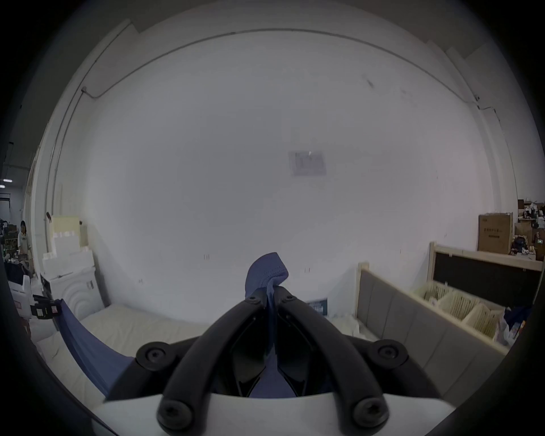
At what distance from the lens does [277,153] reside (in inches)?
36.57

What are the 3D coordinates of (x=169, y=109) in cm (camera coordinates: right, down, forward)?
(-82.6, -86.8, 91.5)

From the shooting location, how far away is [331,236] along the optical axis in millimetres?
933

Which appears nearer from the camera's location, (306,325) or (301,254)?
(306,325)

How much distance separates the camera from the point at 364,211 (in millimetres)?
936

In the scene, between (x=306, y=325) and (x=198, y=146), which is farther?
(x=198, y=146)

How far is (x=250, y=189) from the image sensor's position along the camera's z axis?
0.928 m

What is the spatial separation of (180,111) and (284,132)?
0.814m

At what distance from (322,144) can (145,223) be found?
1.324 m

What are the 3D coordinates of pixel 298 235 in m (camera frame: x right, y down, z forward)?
(0.150, 0.099, 0.931)

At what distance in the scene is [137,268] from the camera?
3.007 feet

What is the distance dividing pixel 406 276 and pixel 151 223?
6.375 feet

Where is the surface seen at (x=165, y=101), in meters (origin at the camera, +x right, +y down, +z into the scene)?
(-0.903, -0.981, 0.914)

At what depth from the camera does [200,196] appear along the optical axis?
3.034ft

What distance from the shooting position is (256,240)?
0.928 m

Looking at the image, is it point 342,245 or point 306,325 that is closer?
point 306,325

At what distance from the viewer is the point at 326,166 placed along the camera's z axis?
933 millimetres

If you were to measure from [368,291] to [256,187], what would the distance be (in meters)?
0.858

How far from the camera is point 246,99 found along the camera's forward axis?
3.021 ft

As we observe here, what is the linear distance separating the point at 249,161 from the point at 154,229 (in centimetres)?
79.4

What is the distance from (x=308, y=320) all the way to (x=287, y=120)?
110.4 cm
